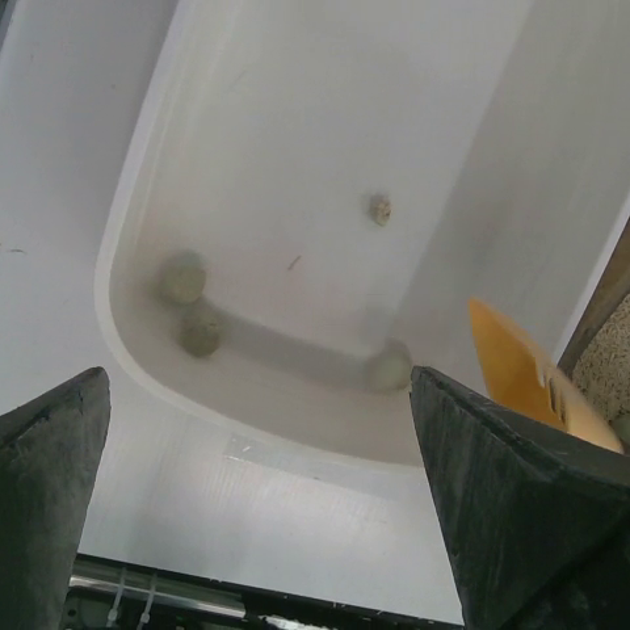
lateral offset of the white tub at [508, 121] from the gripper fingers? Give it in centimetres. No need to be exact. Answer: Just about 21cm right.
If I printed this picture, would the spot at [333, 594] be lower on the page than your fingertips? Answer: Yes.
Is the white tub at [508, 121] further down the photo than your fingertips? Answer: No.
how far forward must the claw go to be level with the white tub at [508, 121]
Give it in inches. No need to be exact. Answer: 12in ahead.
